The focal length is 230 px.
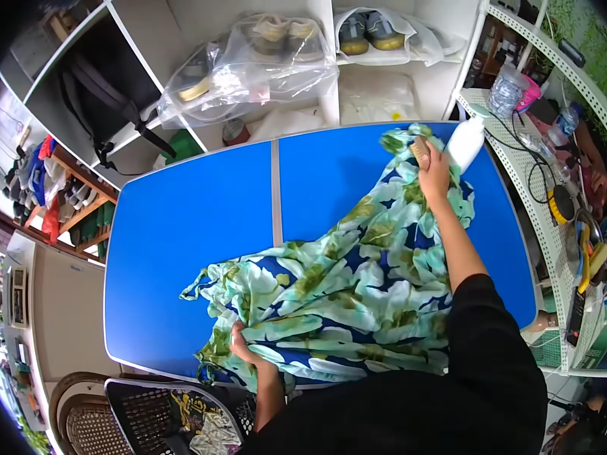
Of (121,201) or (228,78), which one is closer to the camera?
(228,78)

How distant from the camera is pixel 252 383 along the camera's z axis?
14.52 inches

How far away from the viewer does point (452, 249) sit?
0.34m

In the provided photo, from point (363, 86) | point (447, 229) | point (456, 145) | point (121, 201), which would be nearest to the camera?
point (447, 229)

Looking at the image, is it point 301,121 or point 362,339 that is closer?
point 362,339

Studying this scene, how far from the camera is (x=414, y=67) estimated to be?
27.40 inches

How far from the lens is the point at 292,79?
444 mm

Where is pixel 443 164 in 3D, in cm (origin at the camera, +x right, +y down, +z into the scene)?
(29.0, -13.3, 40.9)

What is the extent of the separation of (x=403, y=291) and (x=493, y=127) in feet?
1.77

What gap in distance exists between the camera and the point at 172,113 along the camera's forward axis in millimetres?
421

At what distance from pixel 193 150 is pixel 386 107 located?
0.74 meters

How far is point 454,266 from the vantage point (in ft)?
1.06

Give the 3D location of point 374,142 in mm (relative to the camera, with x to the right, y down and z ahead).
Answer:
(173, -210, 524)

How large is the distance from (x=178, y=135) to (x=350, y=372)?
0.91 meters

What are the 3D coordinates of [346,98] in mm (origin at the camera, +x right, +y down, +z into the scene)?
(160, -504, 793)

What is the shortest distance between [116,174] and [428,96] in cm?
123.6

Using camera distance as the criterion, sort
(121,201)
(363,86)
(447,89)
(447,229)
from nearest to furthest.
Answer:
(447,229) → (447,89) → (121,201) → (363,86)

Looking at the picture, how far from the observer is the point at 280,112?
2.898ft

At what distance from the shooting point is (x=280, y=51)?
1.372ft

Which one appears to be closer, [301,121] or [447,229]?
[447,229]

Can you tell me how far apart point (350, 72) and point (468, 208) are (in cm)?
68.1

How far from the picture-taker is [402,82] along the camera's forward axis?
2.381 ft

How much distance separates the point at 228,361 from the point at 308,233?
31.3cm
